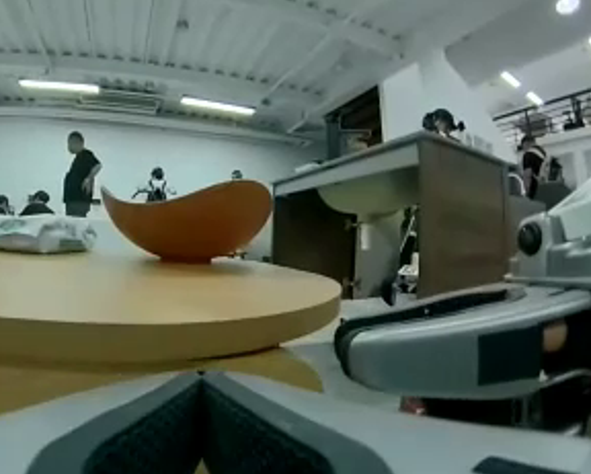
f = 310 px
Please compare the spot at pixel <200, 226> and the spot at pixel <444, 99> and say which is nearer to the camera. The spot at pixel <200, 226> is closest.
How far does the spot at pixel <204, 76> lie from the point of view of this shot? About 13.0 feet from the camera.
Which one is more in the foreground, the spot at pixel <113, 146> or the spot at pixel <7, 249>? Should be the spot at pixel <7, 249>.
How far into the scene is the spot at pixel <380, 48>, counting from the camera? Its depth is about 11.0 feet.
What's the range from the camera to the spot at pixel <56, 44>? Its depth is about 8.7 feet.
